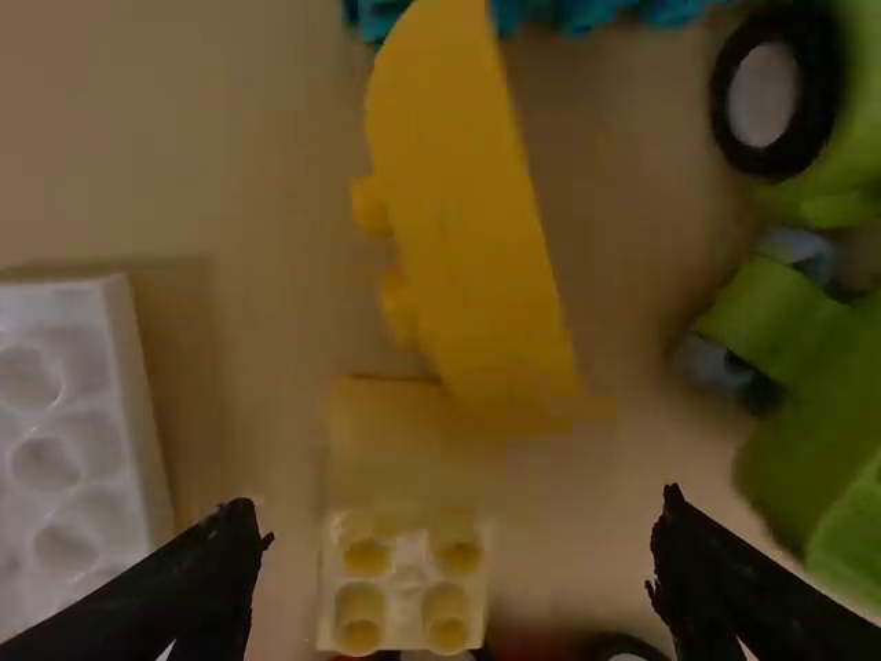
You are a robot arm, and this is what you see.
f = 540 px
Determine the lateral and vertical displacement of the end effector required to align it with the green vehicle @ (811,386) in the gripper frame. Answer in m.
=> Move 0.065m to the right and 0.022m up.
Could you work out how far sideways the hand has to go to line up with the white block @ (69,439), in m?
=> It's 0.072m to the left.
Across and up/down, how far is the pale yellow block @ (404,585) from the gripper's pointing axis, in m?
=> You'd move 0.010m to the left and 0.021m down.
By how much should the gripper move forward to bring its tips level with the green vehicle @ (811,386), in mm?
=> 13mm more.
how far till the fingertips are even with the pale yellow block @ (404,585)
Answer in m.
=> Approximately 0.006m.
